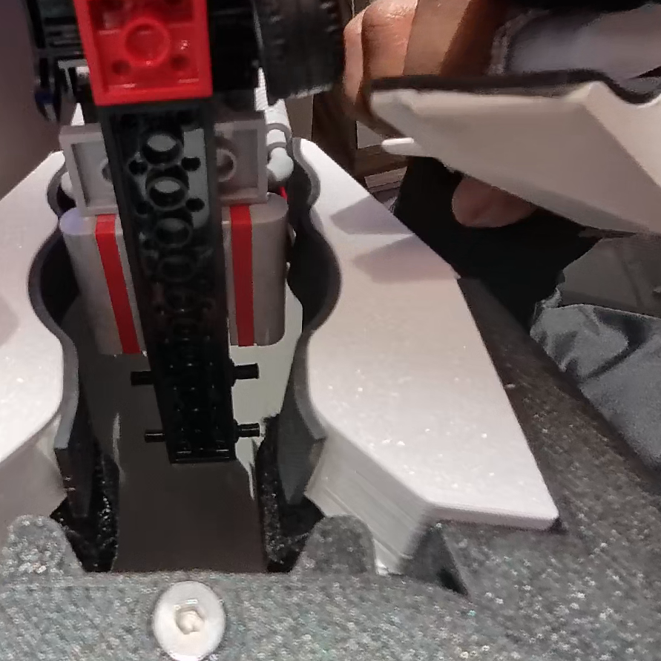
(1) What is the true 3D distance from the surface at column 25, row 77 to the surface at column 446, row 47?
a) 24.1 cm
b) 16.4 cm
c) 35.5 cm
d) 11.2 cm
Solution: d) 11.2 cm
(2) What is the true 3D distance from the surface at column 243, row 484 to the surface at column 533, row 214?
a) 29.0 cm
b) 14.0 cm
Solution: b) 14.0 cm
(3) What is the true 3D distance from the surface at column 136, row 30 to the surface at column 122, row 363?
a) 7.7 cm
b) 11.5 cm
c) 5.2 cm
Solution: b) 11.5 cm
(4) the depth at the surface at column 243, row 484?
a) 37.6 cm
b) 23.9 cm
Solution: b) 23.9 cm
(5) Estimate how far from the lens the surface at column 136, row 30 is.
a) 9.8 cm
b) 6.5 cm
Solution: b) 6.5 cm
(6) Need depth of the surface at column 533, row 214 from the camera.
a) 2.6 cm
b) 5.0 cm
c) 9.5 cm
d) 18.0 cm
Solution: d) 18.0 cm
